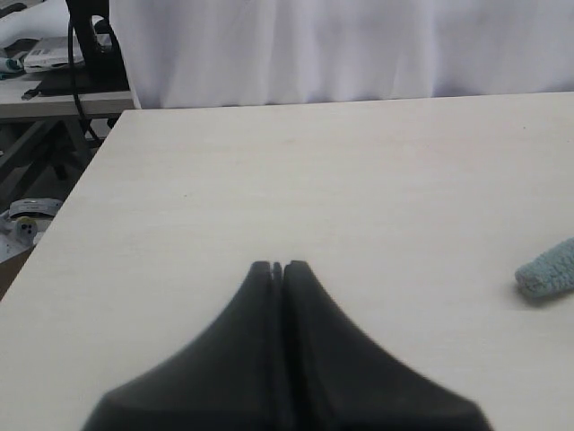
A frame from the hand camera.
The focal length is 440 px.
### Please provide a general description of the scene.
A pale tabletop fills most of the view, with dark gripper fingers at the bottom edge and a grey-green object partly visible at the right edge. A white curtain hangs behind the table, and another surface holding assorted items is visible at the upper left.

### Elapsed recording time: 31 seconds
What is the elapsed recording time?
The elapsed recording time is 31 seconds.

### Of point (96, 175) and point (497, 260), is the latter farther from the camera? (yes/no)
no

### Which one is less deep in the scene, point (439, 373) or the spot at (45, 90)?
point (439, 373)

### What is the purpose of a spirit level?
A spirit level is used to check whether a surface is horizontal or vertical.

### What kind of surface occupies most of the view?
A pale, flat tabletop.

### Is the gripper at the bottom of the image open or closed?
It appears closed.

